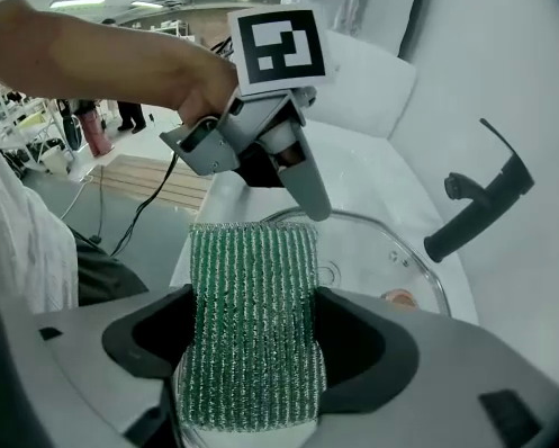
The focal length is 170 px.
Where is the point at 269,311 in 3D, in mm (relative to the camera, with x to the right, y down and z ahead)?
(-4, 46, 86)

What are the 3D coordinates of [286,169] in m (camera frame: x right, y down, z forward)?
(0.006, -0.045, 0.137)

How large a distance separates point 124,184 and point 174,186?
1.834ft

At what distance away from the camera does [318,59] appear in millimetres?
83

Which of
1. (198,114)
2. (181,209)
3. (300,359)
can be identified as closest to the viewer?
(300,359)

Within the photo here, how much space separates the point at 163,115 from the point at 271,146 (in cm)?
315.0

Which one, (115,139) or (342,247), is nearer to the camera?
(342,247)

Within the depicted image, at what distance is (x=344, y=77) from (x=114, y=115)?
4024mm

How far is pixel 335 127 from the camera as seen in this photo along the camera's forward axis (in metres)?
0.412

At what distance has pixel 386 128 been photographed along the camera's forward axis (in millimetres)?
436

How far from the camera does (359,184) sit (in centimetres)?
31.1

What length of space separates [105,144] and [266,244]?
2.675 meters

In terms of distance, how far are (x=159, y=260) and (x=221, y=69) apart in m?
1.124

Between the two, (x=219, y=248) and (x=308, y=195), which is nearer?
(x=219, y=248)

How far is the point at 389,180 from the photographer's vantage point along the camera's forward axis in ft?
1.052

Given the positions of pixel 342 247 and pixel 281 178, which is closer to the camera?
pixel 281 178

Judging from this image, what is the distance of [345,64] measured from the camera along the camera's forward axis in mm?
319

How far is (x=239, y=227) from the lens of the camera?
98 millimetres

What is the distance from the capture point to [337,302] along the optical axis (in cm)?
7.3

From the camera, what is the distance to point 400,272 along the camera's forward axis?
0.695ft

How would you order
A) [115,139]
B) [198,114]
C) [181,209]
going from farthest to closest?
[115,139]
[181,209]
[198,114]

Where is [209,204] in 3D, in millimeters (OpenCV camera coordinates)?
(-84, -23, 194)

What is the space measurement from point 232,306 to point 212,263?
25 millimetres
